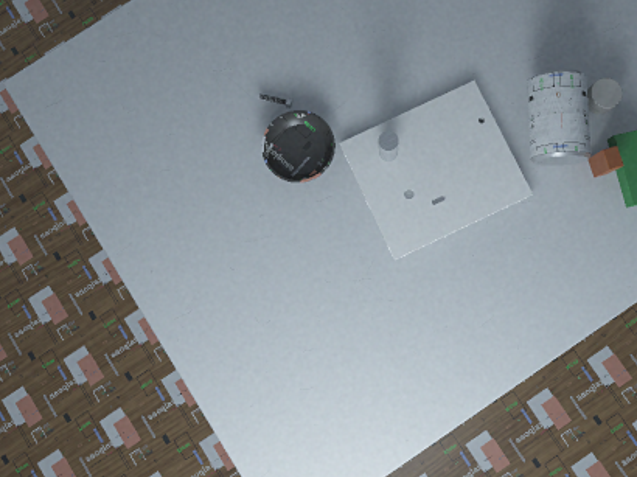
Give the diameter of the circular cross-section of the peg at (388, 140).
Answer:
about 1 inch
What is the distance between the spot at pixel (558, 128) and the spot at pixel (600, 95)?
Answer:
about 4 inches
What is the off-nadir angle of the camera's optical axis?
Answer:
about 7°
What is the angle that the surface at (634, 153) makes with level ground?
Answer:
about 0°
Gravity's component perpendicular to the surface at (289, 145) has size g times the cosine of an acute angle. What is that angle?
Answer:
about 0°
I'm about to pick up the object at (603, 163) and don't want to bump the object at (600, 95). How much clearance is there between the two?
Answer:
about 2 inches
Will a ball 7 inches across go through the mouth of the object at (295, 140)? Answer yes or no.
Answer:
no
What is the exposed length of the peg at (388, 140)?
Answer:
about 3 inches
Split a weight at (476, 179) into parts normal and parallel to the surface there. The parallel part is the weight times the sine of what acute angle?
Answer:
about 0°
